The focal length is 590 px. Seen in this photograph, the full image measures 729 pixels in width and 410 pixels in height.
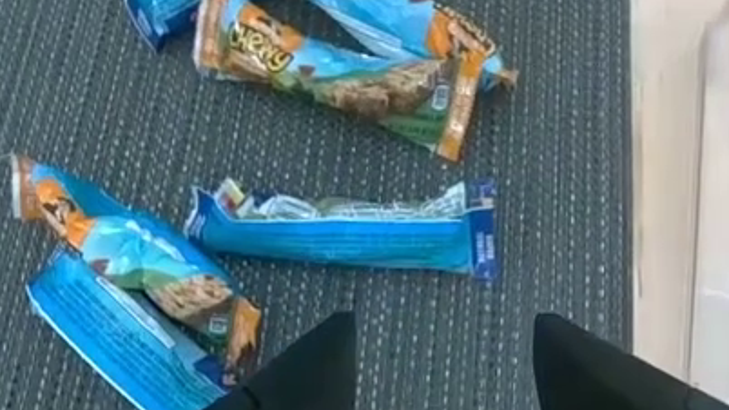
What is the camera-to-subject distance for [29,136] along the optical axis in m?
0.292

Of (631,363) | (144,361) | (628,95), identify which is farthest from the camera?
(628,95)

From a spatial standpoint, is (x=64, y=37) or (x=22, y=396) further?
(x=64, y=37)

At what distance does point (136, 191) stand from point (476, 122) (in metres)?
0.161

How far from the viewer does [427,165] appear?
0.893 feet

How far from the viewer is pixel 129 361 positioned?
23.3 cm

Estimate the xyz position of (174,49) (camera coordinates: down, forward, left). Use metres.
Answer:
(-0.077, 0.301, 0.094)

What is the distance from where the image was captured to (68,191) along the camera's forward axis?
24.9 cm

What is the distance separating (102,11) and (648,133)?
0.908 feet

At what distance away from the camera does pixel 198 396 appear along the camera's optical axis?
0.230 metres

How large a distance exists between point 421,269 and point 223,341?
3.46 inches

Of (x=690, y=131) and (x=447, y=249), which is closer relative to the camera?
(x=447, y=249)

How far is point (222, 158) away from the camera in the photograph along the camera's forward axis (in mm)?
281

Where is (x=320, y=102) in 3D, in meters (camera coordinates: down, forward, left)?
(-0.046, 0.274, 0.020)

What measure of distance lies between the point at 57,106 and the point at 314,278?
15.7 cm

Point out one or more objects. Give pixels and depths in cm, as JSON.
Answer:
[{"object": "shiny wrappers", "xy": [343, 229], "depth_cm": 24.1}]

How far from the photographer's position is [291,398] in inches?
2.76

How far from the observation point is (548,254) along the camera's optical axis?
255mm
